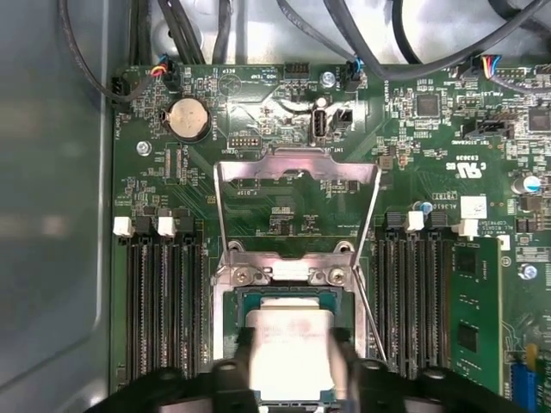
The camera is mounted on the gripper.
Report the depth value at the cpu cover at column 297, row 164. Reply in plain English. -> About 17.3cm.
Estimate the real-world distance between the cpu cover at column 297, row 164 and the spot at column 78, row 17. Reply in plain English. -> 11.8cm or so.
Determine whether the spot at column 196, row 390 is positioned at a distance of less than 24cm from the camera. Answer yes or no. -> Yes
